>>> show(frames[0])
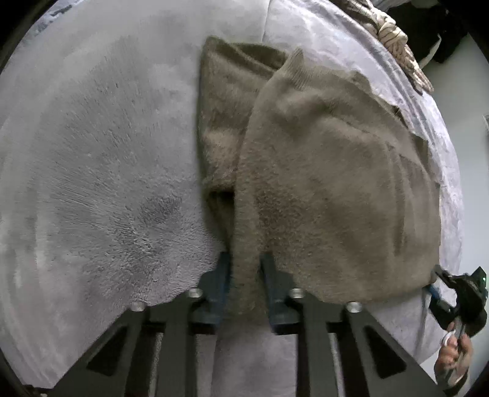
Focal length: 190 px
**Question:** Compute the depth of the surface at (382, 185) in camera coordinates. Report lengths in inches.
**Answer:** 6.0

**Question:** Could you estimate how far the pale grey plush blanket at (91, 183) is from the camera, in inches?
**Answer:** 3.7

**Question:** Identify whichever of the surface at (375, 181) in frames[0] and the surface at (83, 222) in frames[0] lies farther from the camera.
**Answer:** surface at (375, 181) in frames[0]

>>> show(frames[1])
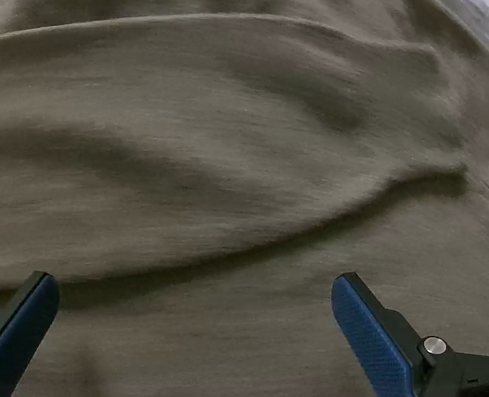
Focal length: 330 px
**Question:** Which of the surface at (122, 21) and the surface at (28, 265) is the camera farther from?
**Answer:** surface at (122, 21)

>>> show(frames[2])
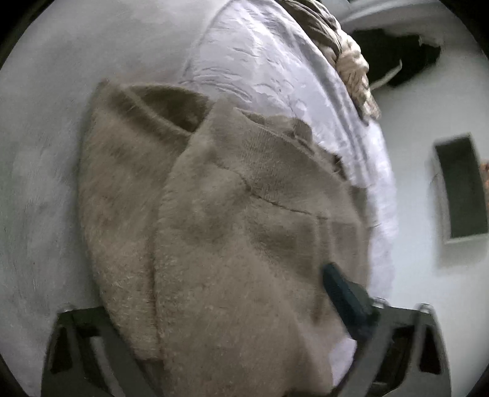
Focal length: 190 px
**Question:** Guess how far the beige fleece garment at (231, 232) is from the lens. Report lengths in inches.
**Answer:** 6.2

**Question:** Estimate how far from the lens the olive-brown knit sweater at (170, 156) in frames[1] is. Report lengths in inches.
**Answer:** 5.0

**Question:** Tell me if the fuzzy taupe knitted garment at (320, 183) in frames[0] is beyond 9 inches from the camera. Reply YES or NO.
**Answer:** NO

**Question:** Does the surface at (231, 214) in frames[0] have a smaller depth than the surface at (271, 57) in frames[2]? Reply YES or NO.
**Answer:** YES

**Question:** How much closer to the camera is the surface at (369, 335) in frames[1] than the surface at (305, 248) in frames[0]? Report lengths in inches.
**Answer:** 1.8

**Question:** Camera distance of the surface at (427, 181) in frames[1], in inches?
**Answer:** 6.6

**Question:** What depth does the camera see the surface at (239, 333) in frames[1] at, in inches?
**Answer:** 5.1

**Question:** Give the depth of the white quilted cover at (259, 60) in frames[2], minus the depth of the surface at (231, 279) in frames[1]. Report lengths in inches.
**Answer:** 3.8

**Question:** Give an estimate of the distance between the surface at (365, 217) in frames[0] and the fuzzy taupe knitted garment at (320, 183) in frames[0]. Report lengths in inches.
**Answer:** 2.2

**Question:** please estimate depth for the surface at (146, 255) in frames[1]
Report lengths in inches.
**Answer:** 4.8

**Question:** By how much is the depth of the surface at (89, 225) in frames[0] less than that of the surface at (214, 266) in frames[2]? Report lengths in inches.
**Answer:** 2.1

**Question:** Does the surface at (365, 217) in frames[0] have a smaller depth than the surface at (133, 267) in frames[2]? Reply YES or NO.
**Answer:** NO

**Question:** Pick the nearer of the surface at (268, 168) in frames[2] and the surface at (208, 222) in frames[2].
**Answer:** surface at (208, 222) in frames[2]

